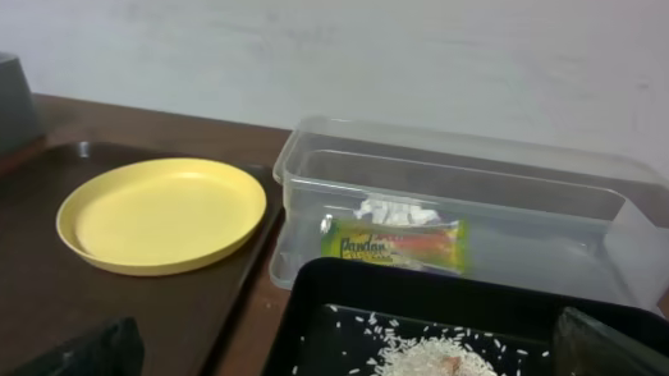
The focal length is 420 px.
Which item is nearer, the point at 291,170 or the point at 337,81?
the point at 291,170

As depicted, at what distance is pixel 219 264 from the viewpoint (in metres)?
0.351

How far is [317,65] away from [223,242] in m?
0.307

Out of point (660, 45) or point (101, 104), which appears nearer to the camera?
point (660, 45)

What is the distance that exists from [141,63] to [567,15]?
1.903 feet

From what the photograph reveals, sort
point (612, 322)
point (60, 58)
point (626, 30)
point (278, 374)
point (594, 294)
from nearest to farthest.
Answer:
point (278, 374) < point (612, 322) < point (594, 294) < point (626, 30) < point (60, 58)

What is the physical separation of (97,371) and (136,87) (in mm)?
651

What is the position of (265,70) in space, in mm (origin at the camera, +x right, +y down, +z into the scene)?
(-98, -165, 591)

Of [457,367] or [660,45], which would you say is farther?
[660,45]

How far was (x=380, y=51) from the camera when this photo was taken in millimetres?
549

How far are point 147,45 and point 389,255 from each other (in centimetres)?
48.7

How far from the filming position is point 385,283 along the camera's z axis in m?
0.306

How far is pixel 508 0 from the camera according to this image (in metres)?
0.493

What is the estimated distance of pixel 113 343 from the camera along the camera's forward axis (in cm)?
8.4

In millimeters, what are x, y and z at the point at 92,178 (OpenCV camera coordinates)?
(-264, -10, 453)

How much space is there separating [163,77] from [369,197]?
1.540 ft

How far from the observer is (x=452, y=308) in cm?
30.3

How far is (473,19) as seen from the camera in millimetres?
509

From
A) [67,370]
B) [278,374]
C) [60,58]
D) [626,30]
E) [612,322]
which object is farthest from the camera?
[60,58]

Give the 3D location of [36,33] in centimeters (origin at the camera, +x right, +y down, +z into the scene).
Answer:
(-45.3, -23.4, 63.2)

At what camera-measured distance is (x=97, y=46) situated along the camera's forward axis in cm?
62.3

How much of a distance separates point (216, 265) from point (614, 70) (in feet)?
1.688

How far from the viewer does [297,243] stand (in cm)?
37.2
